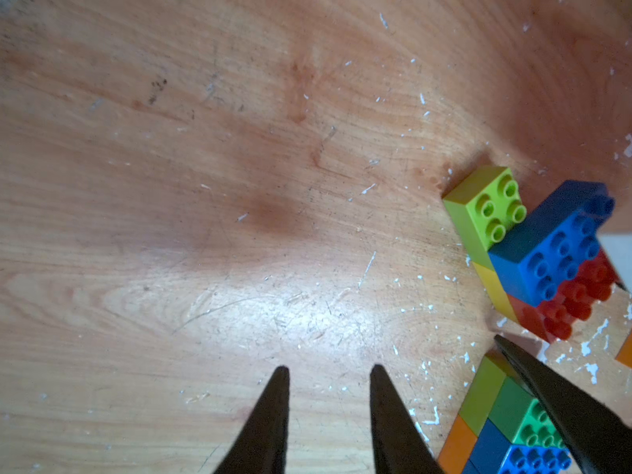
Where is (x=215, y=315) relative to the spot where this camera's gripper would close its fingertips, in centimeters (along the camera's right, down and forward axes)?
(-5.6, -1.0, 4.4)

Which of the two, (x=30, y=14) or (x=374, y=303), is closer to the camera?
(x=30, y=14)

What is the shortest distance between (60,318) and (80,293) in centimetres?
1.4

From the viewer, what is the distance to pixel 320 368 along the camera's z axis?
16.3 cm

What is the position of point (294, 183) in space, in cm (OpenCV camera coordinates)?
(-1.1, -2.5, 13.3)

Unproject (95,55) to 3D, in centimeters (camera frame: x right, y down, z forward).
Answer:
(-8.4, -6.5, 10.5)

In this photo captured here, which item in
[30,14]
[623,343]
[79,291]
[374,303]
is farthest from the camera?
[623,343]

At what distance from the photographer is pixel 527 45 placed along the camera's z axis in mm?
144

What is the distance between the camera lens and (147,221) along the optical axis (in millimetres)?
123

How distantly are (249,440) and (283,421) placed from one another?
21 millimetres

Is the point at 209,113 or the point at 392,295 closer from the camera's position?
the point at 209,113

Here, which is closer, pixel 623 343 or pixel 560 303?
pixel 560 303

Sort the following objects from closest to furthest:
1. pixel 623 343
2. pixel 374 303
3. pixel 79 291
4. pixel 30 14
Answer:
pixel 30 14, pixel 79 291, pixel 374 303, pixel 623 343

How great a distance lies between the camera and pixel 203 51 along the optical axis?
4.41 inches

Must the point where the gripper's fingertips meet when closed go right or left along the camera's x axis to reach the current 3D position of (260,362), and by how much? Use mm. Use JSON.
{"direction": "left", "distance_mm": 36}

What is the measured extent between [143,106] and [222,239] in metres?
0.061

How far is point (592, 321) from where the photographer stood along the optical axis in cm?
21.5

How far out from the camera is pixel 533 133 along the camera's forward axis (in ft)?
0.521

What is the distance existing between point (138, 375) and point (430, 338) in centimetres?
17.0

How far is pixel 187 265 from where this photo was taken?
0.430ft

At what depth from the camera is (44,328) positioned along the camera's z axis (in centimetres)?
12.4

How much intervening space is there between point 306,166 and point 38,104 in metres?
0.106

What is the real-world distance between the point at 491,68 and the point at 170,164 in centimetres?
17.4

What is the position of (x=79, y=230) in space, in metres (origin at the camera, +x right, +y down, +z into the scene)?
(-0.100, -0.003, 0.118)

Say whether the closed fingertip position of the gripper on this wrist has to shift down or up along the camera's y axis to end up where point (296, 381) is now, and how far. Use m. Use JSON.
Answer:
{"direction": "down", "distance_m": 0.032}

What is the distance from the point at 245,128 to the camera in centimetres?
12.2

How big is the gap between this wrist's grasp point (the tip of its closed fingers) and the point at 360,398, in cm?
9.7
